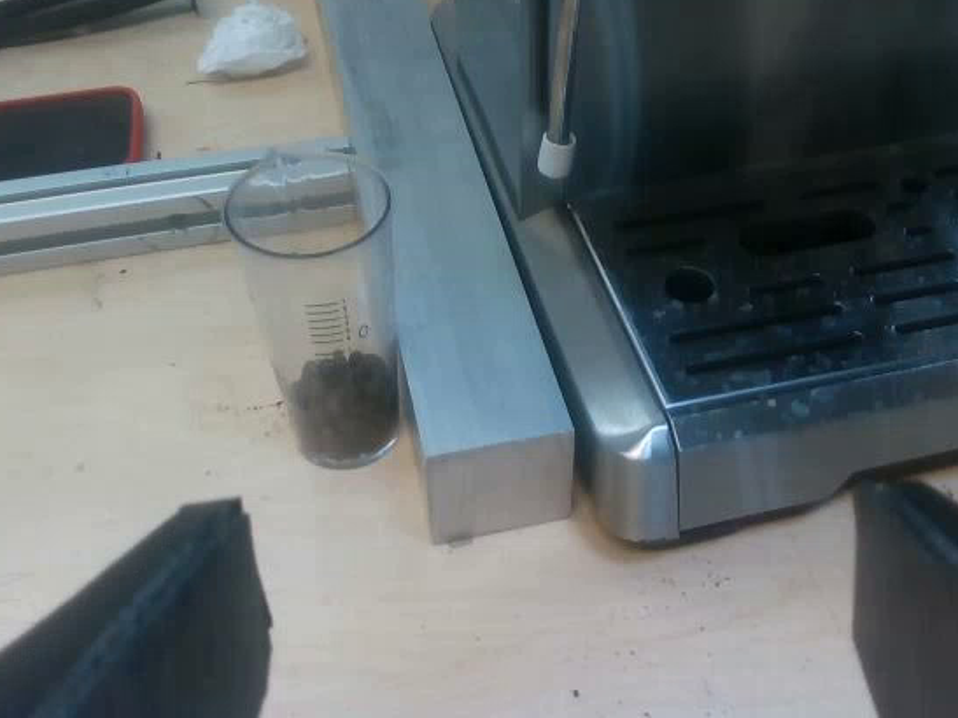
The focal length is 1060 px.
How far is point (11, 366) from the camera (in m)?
0.429
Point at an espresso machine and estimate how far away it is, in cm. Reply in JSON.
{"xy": [774, 140], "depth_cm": 43.0}
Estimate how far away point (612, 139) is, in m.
0.405
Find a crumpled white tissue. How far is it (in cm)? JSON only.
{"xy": [253, 39], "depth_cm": 55.9}
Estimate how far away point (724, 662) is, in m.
0.346
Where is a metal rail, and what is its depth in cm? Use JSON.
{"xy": [126, 202], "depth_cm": 45.8}
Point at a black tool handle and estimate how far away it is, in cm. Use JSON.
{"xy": [74, 4], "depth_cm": 59.0}
